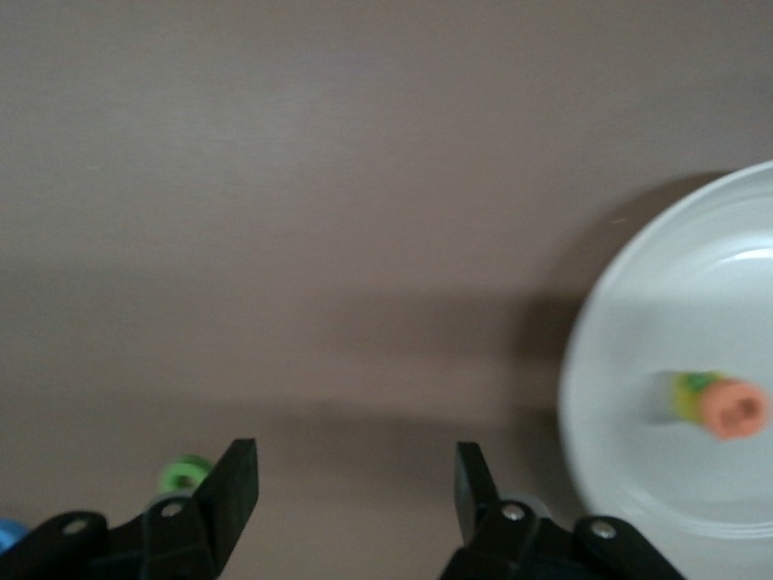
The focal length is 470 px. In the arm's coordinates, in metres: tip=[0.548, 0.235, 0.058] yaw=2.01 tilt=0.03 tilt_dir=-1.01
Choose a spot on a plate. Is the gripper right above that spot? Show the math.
Plate: at (683, 301)
Going straight down, the gripper lands at: (370, 399)
Offset right in the picture: about 0.145 m
Offset up in the picture: about 0.048 m
Picture right, in the arm's axes = (cos(yaw), sin(yaw)) = (cos(2.01), sin(2.01)) = (-0.425, 0.905)
Picture up, in the arm's axes = (-sin(yaw), cos(yaw)) = (-0.905, -0.425)
Move = offset right * picture right + offset up * picture up = 0.145 * (-0.425, 0.905) + 0.048 * (-0.905, -0.425) = (-0.105, 0.111) m
New position = tip + move = (0.548, 0.235) + (-0.105, 0.111) = (0.443, 0.346) m
Length of the move = sqrt((-0.105)^2 + 0.111^2) = 0.153 m
Lined up (within 0.02 m)? 0.153 >= 0.02, so no
